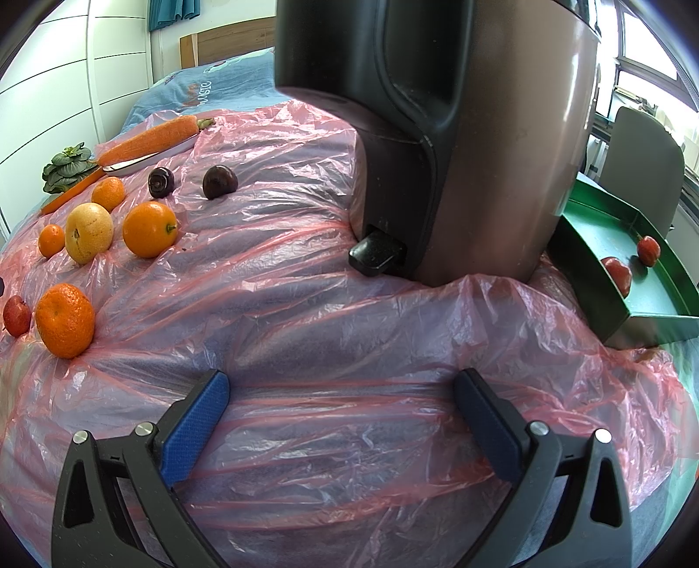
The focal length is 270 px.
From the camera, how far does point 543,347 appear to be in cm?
8.8

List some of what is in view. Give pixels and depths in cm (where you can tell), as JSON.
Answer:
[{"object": "green tray", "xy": [612, 227]}, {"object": "tall brown appliance", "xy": [480, 130], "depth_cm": 7.9}]

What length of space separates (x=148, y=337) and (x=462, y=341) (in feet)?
0.453

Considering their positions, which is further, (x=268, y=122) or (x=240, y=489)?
(x=268, y=122)

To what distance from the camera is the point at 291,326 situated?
0.103 m

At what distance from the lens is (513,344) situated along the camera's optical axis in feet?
0.297

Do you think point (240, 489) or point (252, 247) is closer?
point (240, 489)

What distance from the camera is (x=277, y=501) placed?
0.063m

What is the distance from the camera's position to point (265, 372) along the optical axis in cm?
9.1

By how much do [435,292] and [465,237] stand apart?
3.1 centimetres

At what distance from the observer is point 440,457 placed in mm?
72

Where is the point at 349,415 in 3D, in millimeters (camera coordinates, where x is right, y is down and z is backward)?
(3, 40, -82)

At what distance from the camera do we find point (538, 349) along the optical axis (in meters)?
0.088

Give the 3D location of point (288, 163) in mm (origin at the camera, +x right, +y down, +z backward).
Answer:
(-45, -110, -206)

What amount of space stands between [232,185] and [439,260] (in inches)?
6.24

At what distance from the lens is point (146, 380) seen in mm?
85

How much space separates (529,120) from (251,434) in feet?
0.506

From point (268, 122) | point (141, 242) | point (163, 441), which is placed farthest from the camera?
point (268, 122)
